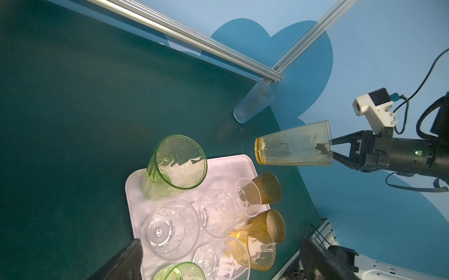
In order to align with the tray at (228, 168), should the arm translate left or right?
Right
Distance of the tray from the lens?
46.6 centimeters
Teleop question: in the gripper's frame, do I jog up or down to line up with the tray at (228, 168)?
Down
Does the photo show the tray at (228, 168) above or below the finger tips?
Above
